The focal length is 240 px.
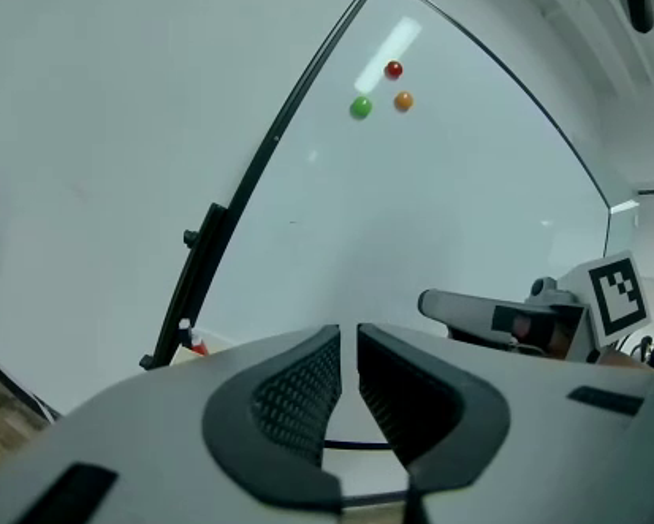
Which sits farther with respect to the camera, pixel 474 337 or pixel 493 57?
pixel 493 57

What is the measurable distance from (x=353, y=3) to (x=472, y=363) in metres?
0.52

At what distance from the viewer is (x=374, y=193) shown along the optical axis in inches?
13.35

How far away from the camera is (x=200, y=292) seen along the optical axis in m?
0.31

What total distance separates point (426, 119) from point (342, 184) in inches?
7.70

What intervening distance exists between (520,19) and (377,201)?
78.5 centimetres

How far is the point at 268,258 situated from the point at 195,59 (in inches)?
12.33

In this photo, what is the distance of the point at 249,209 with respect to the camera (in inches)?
12.06

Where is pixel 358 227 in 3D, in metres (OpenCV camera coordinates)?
(0.046, -0.050, 0.342)

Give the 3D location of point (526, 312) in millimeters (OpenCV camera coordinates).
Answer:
(140, 42, 141)

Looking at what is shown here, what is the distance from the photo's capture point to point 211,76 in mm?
258

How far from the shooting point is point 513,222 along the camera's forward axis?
0.42 meters

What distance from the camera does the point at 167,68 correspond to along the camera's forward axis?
0.788 ft

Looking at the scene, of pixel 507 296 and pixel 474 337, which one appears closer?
pixel 474 337

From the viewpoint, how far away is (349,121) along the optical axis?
0.31 meters

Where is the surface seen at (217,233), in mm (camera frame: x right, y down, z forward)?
(-144, -34, 300)

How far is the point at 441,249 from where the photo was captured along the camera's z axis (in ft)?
1.25

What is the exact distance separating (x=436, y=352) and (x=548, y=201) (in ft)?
2.12

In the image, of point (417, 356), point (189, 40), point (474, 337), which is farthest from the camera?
point (189, 40)

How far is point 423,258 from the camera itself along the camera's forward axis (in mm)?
376

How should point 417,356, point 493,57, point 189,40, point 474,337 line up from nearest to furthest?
point 417,356 → point 474,337 → point 189,40 → point 493,57

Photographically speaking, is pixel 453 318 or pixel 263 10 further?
pixel 263 10

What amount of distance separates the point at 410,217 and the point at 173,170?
0.35 meters
